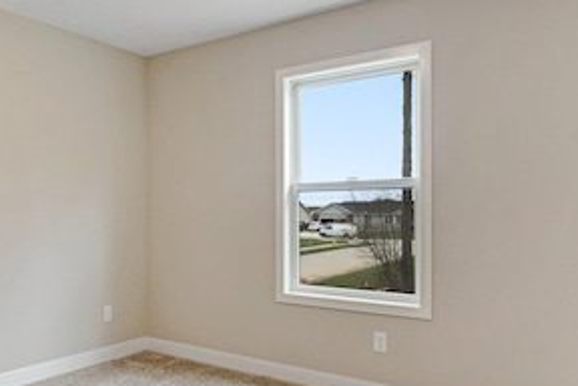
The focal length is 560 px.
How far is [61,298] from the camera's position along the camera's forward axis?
375 centimetres

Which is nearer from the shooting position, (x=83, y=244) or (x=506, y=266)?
(x=506, y=266)

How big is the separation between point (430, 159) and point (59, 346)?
8.93ft

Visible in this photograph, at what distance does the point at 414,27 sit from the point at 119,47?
217 centimetres

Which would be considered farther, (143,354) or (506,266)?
(143,354)

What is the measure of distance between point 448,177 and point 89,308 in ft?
8.48

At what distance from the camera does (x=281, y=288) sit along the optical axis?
4.01 metres

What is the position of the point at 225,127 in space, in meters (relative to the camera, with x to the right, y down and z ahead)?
(-0.51, -0.49, 4.28)

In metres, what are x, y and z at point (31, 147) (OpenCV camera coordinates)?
(-1.75, -0.31, 3.57)

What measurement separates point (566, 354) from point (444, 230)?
0.84 m

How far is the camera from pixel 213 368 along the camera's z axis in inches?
162

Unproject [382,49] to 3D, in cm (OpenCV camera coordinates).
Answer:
(52, -87, 371)

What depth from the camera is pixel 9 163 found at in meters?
3.40

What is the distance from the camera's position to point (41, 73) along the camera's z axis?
367 cm

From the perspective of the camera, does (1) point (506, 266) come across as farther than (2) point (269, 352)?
No

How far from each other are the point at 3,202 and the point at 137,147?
137 cm

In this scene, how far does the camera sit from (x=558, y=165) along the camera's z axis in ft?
10.7

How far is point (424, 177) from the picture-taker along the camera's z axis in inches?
141

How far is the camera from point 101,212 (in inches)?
163

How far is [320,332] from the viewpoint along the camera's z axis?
385 cm

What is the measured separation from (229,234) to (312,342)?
98 cm
